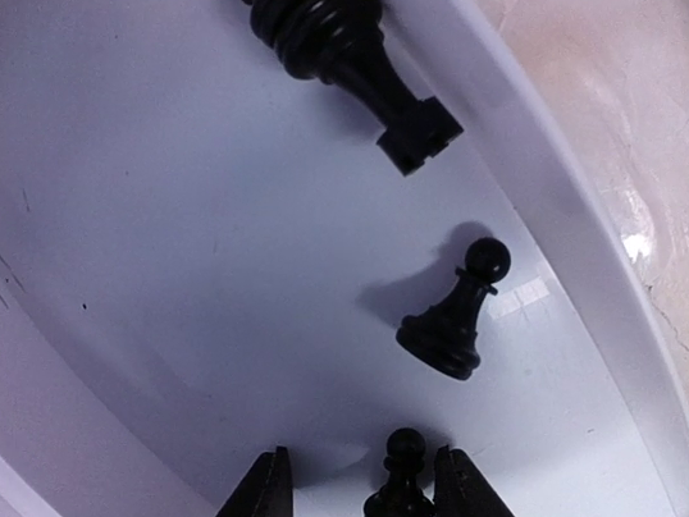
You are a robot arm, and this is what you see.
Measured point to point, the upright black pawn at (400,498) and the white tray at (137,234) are seventy-nine millimetres apart.
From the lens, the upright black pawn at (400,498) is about ninety-one millimetres away.
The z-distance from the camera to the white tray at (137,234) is eighty-two millimetres.
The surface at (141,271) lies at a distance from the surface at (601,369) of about one hundred millimetres.
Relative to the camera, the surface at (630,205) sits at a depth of seventy-nine millimetres.
